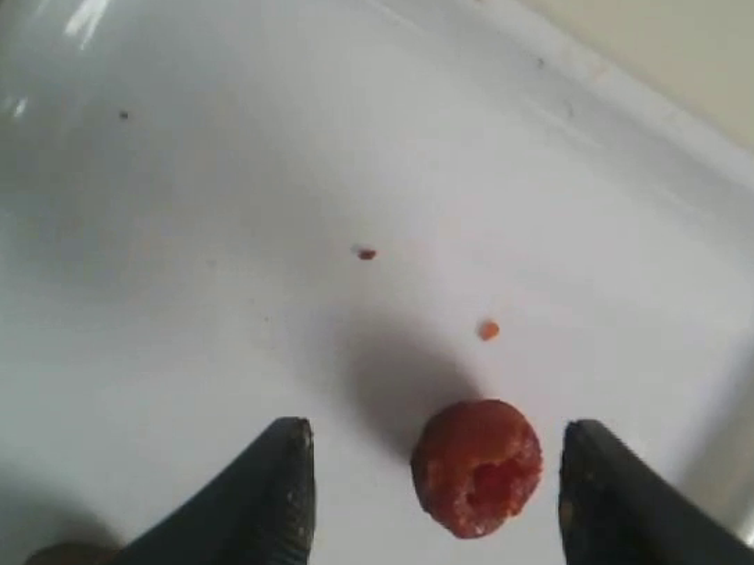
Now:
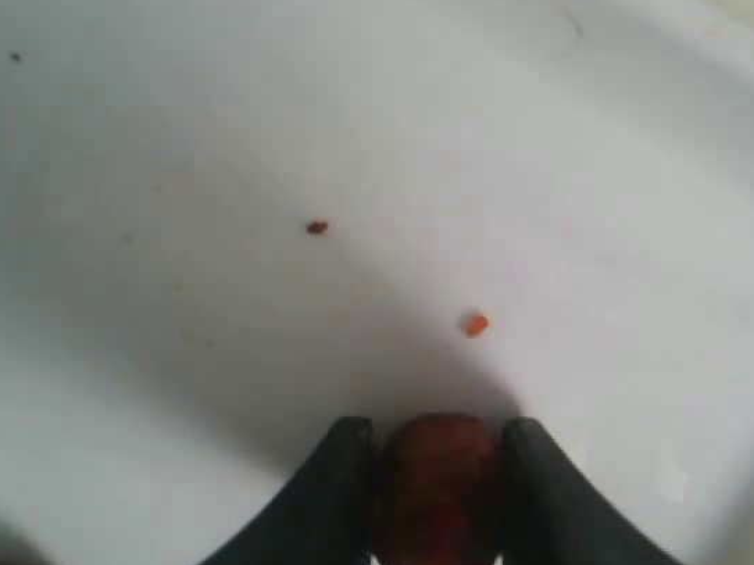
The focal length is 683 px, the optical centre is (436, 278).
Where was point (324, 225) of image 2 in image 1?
[373, 253]
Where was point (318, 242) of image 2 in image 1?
[368, 265]
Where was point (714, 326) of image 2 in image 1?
[664, 331]
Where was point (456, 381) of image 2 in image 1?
[473, 375]
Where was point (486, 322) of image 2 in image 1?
[497, 329]
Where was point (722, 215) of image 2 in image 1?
[670, 248]
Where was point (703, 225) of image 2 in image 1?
[656, 255]
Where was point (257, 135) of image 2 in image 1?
[323, 182]
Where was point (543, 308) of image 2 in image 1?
[540, 318]
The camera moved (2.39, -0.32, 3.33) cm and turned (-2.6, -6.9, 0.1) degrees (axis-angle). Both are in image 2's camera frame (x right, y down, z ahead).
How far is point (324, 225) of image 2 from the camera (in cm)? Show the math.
In image 1: (373, 253)
Lens distortion: small
Corrected for the turn = (373, 253) rotated by (2.6, 6.9, -0.1) degrees = (455, 222)
Parallax in x = 455 − 324 = 131 px
Pixels from centre = 455 − 436 = 19 px
Depth = (focal length × move right − pixels from centre × move ahead) / parallax = (683 × 2.39 − 19 × 3.33) / 131 = (1632.37 − 63.27) / 131 = 1569.1 / 131 = 12.0 cm
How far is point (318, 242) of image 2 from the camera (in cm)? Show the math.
In image 1: (368, 265)
Lens distortion: small
Corrected for the turn = (368, 265) rotated by (2.6, 6.9, -0.1) degrees = (450, 234)
Parallax in x = 450 − 318 = 132 px
Pixels from centre = 450 − 436 = 14 px
Depth = (focal length × move right − pixels from centre × move ahead) / parallax = (683 × 2.39 − 14 × 3.33) / 132 = (1632.37 − 46.62) / 132 = 1585.75 / 132 = 12.0 cm
